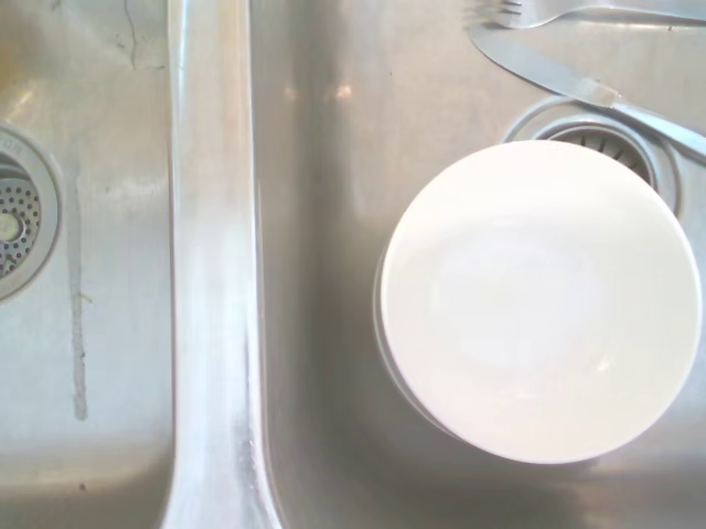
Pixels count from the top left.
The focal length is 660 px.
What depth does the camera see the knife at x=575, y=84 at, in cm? 45.5 centimeters
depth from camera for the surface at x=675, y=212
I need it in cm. 45.1 centimeters
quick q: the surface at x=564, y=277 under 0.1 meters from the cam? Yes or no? No
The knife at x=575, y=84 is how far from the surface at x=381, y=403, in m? 0.255 meters
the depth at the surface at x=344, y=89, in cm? 45.4 centimeters
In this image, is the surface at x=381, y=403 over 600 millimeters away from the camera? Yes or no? No
